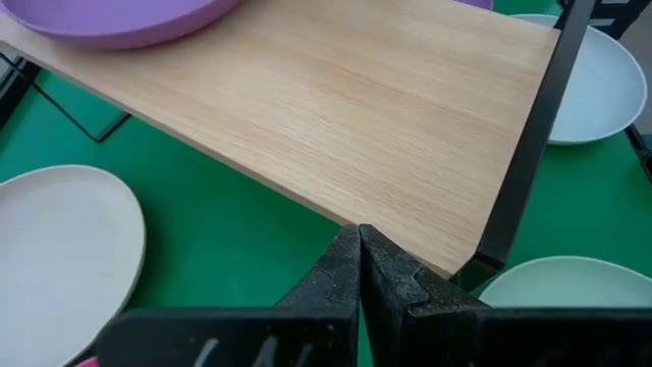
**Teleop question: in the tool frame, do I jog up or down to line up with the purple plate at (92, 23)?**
up

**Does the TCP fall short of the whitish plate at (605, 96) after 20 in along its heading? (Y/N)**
N

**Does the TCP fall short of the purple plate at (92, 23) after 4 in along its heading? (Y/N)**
Y

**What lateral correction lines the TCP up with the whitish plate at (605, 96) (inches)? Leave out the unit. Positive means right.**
+11.8

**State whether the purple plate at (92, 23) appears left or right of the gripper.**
left

